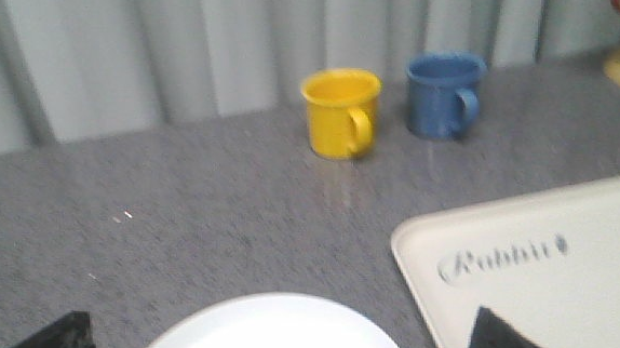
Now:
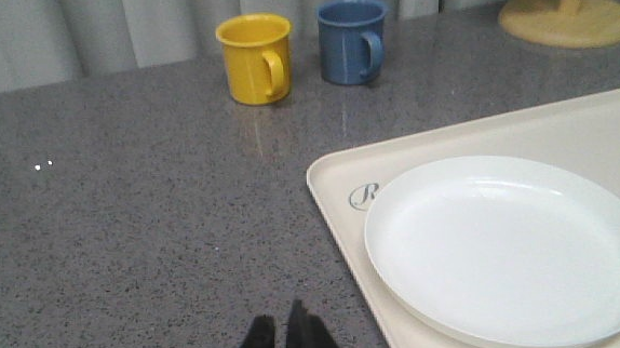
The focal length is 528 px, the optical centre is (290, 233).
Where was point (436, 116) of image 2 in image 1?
[537, 177]
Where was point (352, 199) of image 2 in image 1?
[442, 270]
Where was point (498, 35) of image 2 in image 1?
[603, 86]
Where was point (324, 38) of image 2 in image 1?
[414, 93]
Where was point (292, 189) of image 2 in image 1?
[375, 255]
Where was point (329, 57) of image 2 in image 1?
[417, 110]
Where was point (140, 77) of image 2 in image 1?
[221, 126]
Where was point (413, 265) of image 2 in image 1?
out of view
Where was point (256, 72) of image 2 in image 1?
[340, 128]
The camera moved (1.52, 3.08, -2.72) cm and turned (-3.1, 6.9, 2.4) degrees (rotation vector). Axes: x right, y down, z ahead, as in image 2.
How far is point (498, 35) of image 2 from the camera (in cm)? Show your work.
In image 1: (603, 86)
Lens distortion: small
Without the rotation = (603, 86) rotated by (3.1, -6.9, -2.4) degrees = (520, 53)
Shift in x = 520 - 498 = 22 px
Pixels from centre = 520 - 290 = 230 px
Depth = (focal length * move right - pixels from centre * move ahead) / shift = (528 * 1.52 - 230 * (-2.72)) / 22 = (802.56 - (-625.6)) / 22 = 1428.16 / 22 = 64.9 cm
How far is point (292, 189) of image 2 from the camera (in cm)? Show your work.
In image 1: (375, 255)
Lens distortion: small
Without the rotation = (375, 255) rotated by (3.1, -6.9, -2.4) degrees = (311, 224)
Shift in y = 224 - 189 = 35 px
Pixels from centre = 224 - 233 = -9 px
Depth = (focal length * move down - pixels from centre * move ahead) / shift = (528 * 3.08 - (-9) * (-2.72)) / 35 = (1626.24 - 24.48) / 35 = 1601.76 / 35 = 45.8 cm
